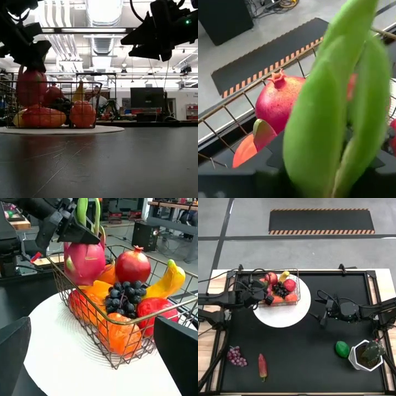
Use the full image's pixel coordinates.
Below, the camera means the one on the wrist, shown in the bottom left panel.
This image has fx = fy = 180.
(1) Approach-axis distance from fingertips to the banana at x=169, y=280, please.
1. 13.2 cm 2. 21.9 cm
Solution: 2
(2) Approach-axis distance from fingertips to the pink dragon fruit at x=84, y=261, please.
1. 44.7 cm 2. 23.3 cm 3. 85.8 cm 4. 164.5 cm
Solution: 2
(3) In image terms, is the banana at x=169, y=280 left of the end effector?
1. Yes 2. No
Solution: 2
